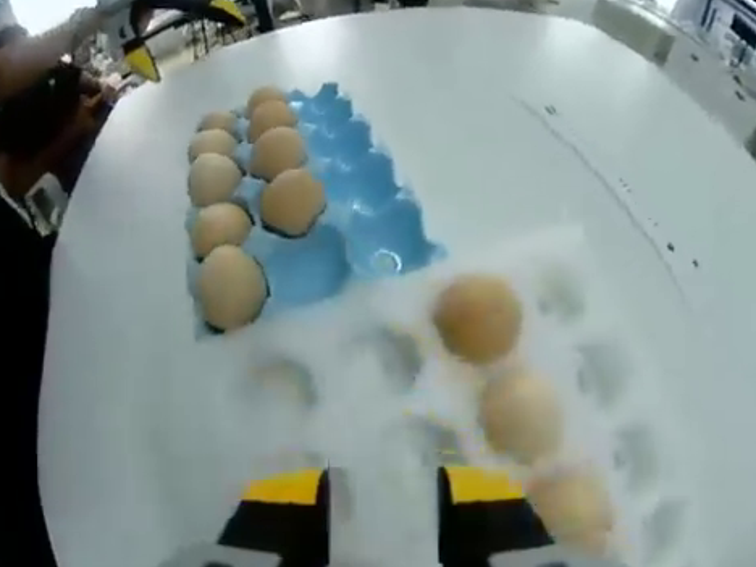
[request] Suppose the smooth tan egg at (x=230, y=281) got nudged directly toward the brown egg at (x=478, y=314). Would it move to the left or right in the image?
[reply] Right.
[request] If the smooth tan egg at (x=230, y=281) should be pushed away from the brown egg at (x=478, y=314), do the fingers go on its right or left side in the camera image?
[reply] Right.
